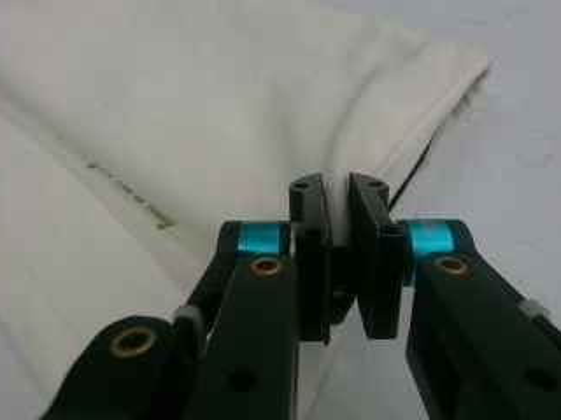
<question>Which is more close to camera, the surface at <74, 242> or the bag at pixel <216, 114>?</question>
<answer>the surface at <74, 242></answer>
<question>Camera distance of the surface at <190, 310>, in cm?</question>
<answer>6.7 cm</answer>
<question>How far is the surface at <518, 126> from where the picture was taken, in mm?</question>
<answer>162 mm</answer>
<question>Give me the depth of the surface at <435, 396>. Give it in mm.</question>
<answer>66 mm</answer>
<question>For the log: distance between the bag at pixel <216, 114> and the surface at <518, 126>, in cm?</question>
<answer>13.9 cm</answer>
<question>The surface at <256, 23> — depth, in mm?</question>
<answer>222 mm</answer>
